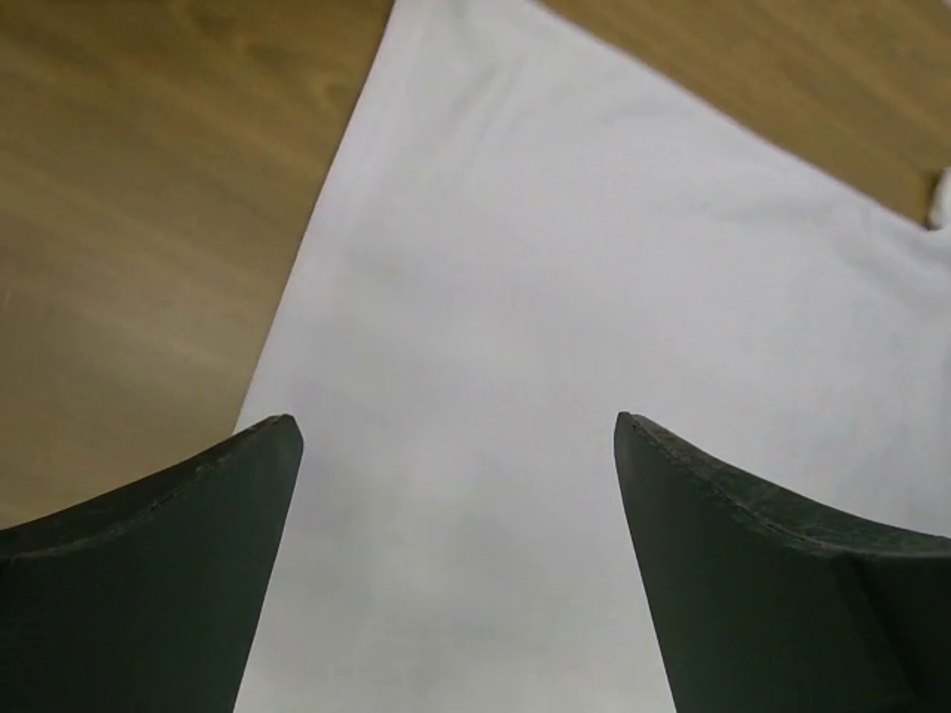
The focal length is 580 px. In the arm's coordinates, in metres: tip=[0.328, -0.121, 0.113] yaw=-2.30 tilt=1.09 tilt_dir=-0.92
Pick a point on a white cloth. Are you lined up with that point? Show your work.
White cloth: pixel (595, 297)
Spot straight below the gripper: (383, 441)
Gap right in the picture ~ 0.100 m
Gap up in the picture ~ 0.070 m
Picture right, in the arm's axes = (cos(yaw), sin(yaw)) = (cos(-2.30), sin(-2.30)) = (-0.666, -0.746)
Picture up, in the arm's axes = (-sin(yaw), cos(yaw)) = (0.746, -0.666)
Move = gap right * picture right + gap up * picture up = 0.100 * (-0.666, -0.746) + 0.070 * (0.746, -0.666) = (-0.014, -0.121) m
New position = tip + move = (0.328, -0.121) + (-0.014, -0.121) = (0.314, -0.242) m
Length of the move = sqrt((-0.014)**2 + (-0.121)**2) = 0.122 m
Lined up (within 0.02 m)? 0.122 >= 0.02, so no
